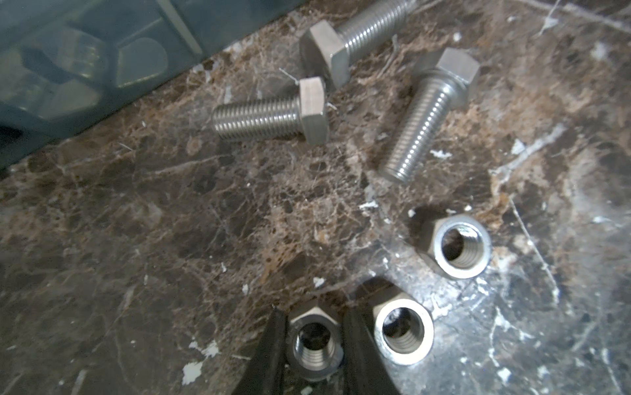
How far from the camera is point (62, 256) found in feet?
0.34

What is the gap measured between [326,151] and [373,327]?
0.07 meters

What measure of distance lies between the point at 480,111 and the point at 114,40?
155mm

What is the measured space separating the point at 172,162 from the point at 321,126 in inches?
2.96

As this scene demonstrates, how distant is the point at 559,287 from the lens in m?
0.10

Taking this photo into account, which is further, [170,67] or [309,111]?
[170,67]

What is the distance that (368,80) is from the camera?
0.11 metres

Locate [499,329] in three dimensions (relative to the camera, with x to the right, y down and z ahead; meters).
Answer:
(0.082, 0.055, 0.097)

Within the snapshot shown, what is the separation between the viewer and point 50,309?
0.336 ft

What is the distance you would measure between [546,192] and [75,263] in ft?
0.73

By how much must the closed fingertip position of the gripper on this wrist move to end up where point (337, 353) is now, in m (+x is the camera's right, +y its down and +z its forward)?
(0.009, 0.003, -0.015)

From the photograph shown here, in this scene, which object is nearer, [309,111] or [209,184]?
[309,111]

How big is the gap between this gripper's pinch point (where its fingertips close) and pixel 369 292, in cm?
2.8

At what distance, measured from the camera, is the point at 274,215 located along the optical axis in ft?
0.34

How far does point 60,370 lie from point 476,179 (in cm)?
20.7

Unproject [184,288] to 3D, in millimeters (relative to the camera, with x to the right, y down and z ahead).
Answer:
(-59, 40, 102)

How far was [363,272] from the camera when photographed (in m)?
0.10

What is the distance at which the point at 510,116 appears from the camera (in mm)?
106

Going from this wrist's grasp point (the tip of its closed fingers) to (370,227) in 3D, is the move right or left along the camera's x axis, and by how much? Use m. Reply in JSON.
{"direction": "right", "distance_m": 0.027}

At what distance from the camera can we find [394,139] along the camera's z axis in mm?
95

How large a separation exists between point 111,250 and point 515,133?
0.20 meters

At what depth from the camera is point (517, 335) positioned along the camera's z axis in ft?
0.32

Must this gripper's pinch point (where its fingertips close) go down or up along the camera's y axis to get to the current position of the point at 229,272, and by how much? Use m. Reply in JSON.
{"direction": "up", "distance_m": 0.018}

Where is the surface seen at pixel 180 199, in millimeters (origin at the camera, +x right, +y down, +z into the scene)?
(-63, 1, 106)
